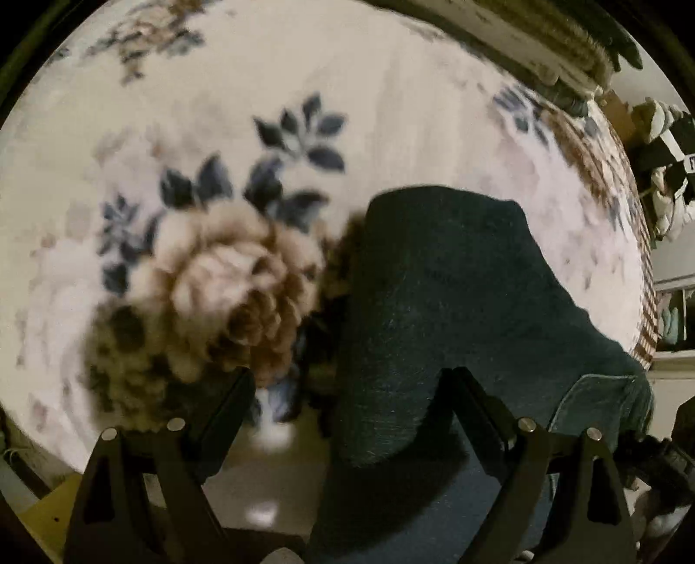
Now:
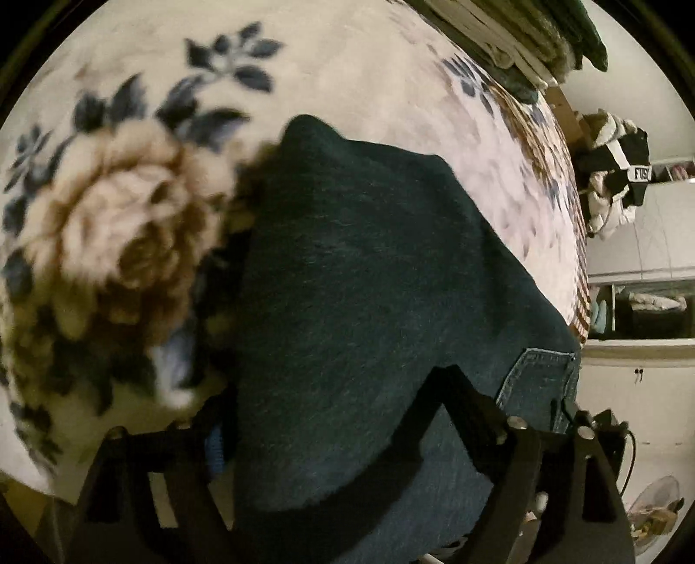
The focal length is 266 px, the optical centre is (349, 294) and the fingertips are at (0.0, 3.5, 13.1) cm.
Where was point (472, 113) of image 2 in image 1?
[528, 151]
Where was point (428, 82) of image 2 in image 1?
[483, 130]
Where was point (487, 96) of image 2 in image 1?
[540, 125]
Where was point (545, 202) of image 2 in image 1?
[606, 225]
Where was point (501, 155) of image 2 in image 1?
[559, 188]
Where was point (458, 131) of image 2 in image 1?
[516, 175]
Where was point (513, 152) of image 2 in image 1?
[570, 183]
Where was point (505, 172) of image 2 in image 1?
[564, 207]
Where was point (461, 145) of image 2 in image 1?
[520, 190]
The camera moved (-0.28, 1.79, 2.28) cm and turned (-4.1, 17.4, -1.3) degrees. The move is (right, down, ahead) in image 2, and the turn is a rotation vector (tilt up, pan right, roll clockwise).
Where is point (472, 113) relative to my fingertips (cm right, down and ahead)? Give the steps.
Same point in image 1: (528, 151)
Lens distortion: too large to triangulate
Depth ≈ 14.4 cm
Right of the camera ≈ 8.9 cm
Down from the camera ≈ -13.1 cm
From the fingertips = (right, down, depth) - fingertips = (8.9, -13.1, 14.4) - (0.0, 3.5, 13.1) = (8.9, -16.6, 1.3) cm
Between the fingers? no
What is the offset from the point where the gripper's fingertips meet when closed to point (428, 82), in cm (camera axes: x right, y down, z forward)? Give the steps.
Same point in image 1: (483, 130)
Lens distortion: too large to triangulate
Depth ≈ 12.1 cm
Right of the camera ≈ 4.9 cm
Down from the camera ≈ -13.3 cm
From the fingertips = (right, down, depth) - fingertips = (4.9, -13.3, 12.1) - (0.0, 3.5, 13.1) = (4.9, -16.8, -1.0) cm
Between the fingers? no
